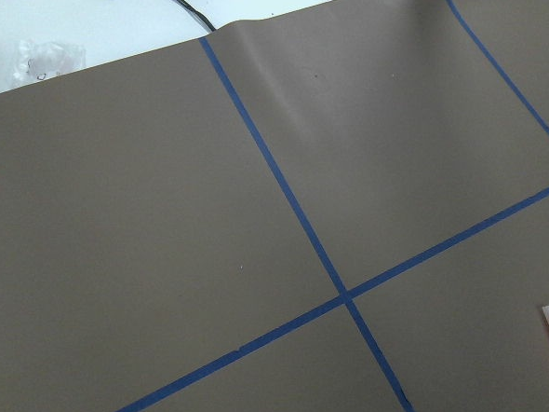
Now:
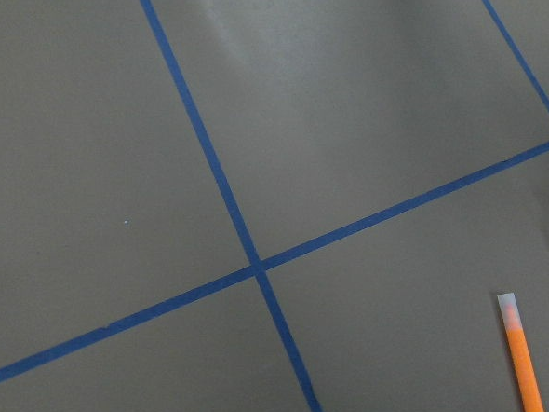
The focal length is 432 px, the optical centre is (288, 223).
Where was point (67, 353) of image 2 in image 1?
[210, 373]
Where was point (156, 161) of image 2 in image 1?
[259, 219]
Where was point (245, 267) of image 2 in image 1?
[336, 297]
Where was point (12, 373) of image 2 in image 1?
[172, 390]
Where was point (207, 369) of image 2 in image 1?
[318, 380]
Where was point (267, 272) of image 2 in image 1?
[353, 300]
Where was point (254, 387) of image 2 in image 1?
[356, 392]
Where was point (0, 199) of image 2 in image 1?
[149, 257]
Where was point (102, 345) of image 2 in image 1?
[236, 365]
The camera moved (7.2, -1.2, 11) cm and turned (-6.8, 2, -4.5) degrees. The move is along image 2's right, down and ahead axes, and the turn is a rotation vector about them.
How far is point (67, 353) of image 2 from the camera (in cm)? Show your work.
Same point in image 1: (210, 373)
Lens distortion: small
Without the rotation = (210, 373) rotated by (6.8, -2, 4.5) degrees = (188, 312)
Disparity in x = 188 - 67 = 121 px
Pixels from centre = 188 - 288 = -100 px
Depth = (focal length * move right - pixels from centre * move ahead) / disparity = (432 * 7.2 - (-100) * 11) / 121 = (3110.4 - (-1100)) / 121 = 4210.4 / 121 = 34.8 cm
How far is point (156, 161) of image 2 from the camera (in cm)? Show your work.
Same point in image 1: (259, 219)
Lens distortion: small
Without the rotation = (259, 219) rotated by (6.8, -2, 4.5) degrees = (246, 164)
Disparity in x = 246 - 156 = 90 px
Pixels from centre = 246 - 288 = -42 px
Depth = (focal length * move right - pixels from centre * move ahead) / disparity = (432 * 7.2 - (-42) * 11) / 90 = (3110.4 - (-462)) / 90 = 3572.4 / 90 = 39.7 cm
